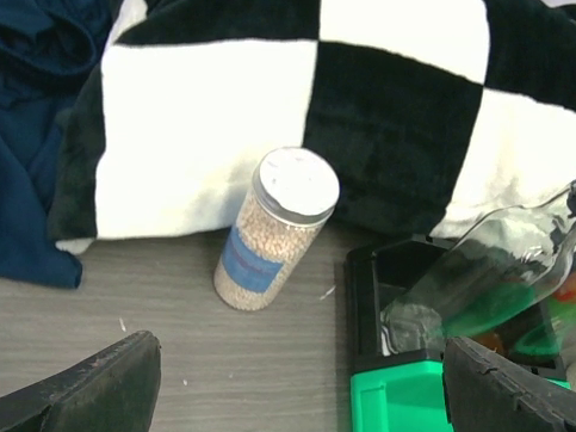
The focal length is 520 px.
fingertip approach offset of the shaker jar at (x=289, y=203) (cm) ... 17
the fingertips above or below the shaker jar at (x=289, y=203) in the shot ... below
